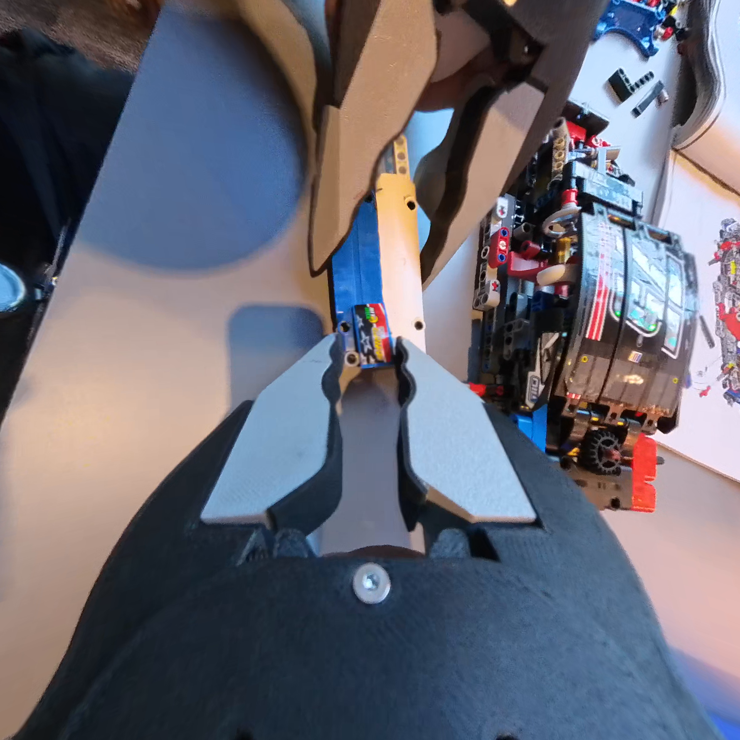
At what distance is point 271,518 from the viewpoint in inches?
2.49

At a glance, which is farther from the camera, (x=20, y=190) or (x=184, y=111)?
(x=20, y=190)

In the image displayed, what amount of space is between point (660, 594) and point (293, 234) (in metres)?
0.341

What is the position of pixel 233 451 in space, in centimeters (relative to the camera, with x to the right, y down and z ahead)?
(-3.4, 2.0, 7.8)

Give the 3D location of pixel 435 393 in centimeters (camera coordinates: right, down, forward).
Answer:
(2.1, 0.8, 9.9)

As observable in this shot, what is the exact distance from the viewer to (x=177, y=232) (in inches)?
6.14

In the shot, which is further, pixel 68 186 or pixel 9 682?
pixel 68 186

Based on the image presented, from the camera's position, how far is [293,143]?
177 mm

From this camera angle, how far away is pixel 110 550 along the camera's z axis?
13.5cm

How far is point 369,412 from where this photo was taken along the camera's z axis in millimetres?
174

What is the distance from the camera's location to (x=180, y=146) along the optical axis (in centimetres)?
16.0

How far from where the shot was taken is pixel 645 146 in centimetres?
26.2

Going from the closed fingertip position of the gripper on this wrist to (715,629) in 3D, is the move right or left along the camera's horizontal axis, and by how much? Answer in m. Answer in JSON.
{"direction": "right", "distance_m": 0.254}

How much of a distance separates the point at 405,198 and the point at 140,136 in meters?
0.136

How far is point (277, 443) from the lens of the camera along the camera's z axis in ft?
0.263

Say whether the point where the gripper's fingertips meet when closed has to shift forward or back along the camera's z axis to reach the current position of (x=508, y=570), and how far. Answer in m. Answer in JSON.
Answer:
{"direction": "back", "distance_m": 0.101}

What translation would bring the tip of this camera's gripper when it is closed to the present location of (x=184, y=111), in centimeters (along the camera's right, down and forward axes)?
(-9.7, -12.1, 1.0)

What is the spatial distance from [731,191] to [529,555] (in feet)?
1.379

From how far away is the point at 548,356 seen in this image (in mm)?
138

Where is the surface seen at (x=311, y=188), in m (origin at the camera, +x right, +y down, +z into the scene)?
(-0.033, -0.104, 0.178)

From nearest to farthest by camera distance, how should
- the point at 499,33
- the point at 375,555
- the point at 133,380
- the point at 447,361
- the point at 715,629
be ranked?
the point at 499,33 < the point at 133,380 < the point at 375,555 < the point at 447,361 < the point at 715,629

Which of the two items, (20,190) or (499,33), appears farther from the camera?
(20,190)

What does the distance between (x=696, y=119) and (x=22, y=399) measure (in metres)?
0.483

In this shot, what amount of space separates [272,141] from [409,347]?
0.148 m

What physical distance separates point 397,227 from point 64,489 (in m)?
0.193

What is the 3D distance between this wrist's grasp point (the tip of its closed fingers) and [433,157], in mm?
110

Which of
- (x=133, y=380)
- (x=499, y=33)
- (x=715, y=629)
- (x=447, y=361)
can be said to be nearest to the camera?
(x=499, y=33)
